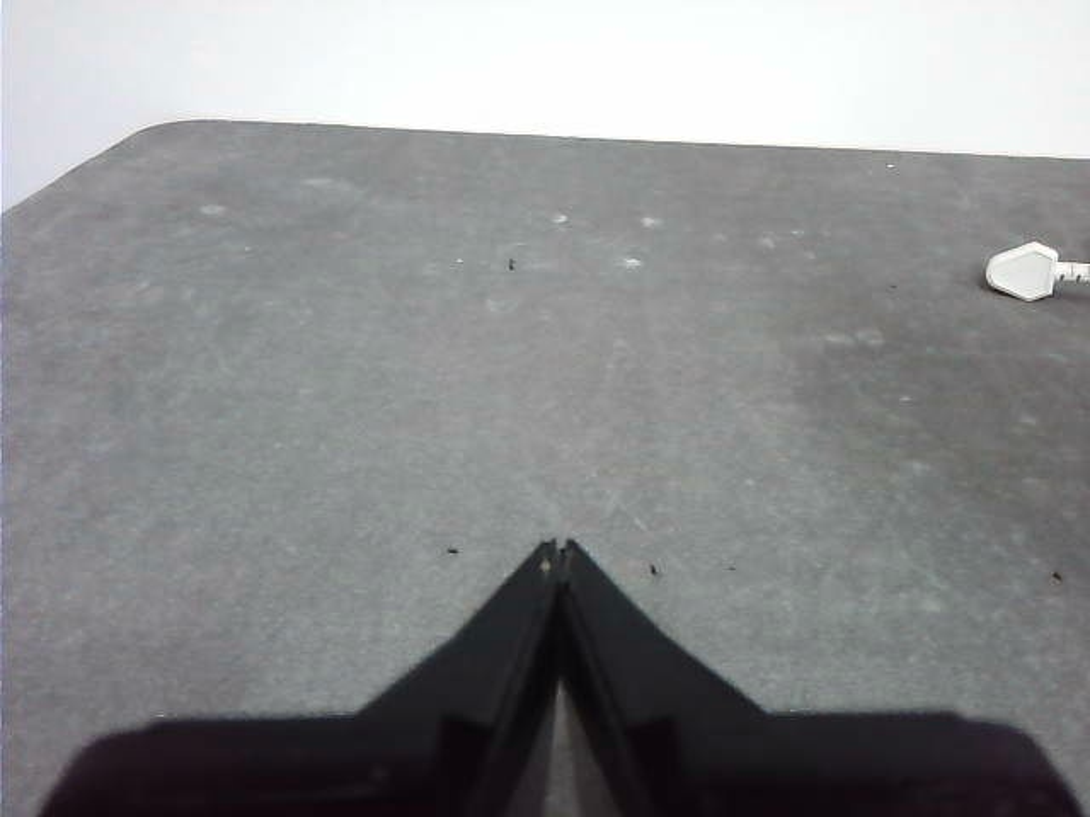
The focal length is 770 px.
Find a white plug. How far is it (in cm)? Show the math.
Location: (1024, 271)
Opposite edges: (1028, 243), (1045, 295)
Span in pixels = √((1045 - 1028)² + (295 - 243)²) = 55 px
Physical span ≈ 3.2 cm
Depth = focal length × physical span / span in pixels = 770 × 3.2 / 55 = 44.8 cm
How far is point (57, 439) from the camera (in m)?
0.322
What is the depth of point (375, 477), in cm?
30.9
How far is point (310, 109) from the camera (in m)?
0.698
